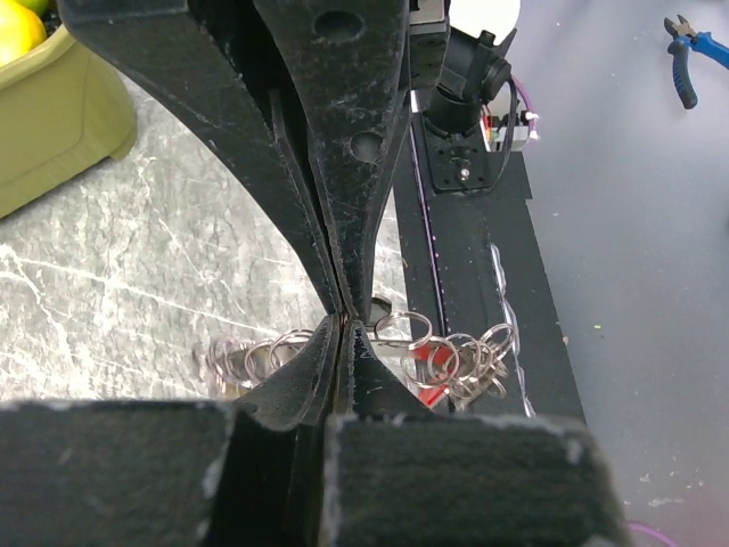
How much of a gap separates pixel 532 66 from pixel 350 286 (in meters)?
0.576

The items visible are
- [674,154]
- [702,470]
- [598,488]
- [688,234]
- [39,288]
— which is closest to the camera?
[598,488]

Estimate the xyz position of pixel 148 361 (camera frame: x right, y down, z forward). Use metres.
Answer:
(-0.211, 0.084, 0.437)

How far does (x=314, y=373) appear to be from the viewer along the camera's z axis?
97mm

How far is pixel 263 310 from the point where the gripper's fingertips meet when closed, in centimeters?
32.5

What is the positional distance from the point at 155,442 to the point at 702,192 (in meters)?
0.652

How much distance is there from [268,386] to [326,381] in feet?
0.039

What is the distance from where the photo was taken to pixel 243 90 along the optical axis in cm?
8.0

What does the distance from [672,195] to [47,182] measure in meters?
0.702

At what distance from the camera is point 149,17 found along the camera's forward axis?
2.48 inches

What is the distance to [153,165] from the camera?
0.520 meters

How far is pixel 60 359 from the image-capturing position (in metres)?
0.436

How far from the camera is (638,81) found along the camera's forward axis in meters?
0.582

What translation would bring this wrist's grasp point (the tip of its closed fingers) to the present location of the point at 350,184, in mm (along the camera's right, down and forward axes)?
(3, -40, -43)

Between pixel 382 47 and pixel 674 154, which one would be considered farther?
pixel 674 154

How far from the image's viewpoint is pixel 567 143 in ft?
1.778

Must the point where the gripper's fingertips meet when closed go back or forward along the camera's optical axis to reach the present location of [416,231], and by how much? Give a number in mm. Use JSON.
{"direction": "forward", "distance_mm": 350}

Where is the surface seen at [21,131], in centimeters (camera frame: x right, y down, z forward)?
(-31.2, -13.2, 40.2)

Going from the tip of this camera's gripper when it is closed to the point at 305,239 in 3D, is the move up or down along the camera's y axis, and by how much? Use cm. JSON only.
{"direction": "up", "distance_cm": 2.8}

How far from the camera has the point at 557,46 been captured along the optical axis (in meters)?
0.601

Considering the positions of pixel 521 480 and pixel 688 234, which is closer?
pixel 521 480

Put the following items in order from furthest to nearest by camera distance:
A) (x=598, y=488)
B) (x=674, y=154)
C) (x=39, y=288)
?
1. (x=674, y=154)
2. (x=39, y=288)
3. (x=598, y=488)

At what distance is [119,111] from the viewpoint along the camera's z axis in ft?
1.573

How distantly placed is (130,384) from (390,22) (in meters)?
0.453

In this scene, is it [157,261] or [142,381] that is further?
[157,261]

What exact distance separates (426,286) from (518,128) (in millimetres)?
238

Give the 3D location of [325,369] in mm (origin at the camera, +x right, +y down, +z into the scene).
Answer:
(-8, 21, 100)
